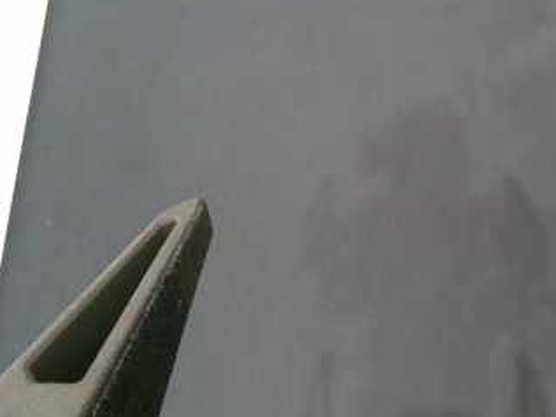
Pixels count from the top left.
The spot at pixel 302,177 sits 33.7 centimetres from the camera.
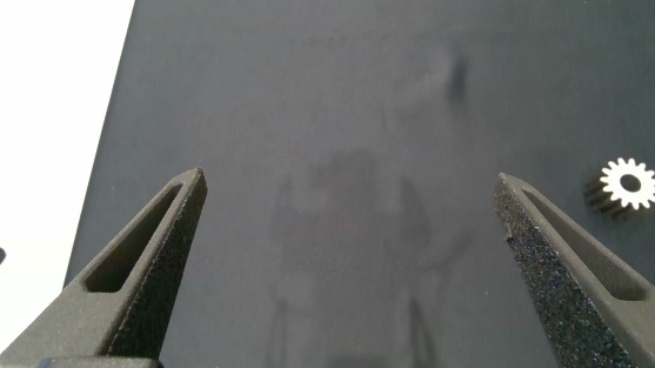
The spot at pixel 176,223 sits 9.7 centimetres from the camera.
